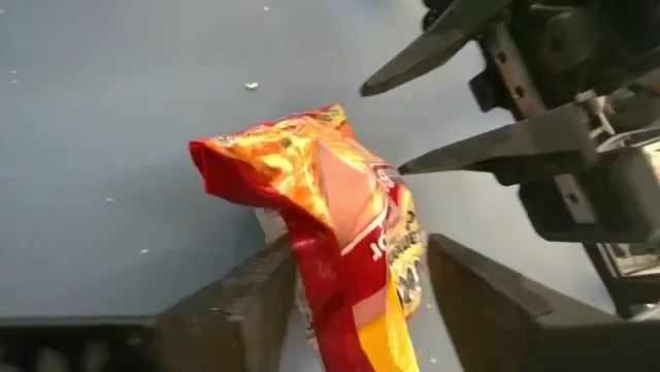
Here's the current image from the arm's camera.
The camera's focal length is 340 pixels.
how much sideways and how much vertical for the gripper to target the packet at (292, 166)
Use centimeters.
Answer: 2.1 cm left and 3.0 cm up
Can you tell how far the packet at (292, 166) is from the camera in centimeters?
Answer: 9.2 cm
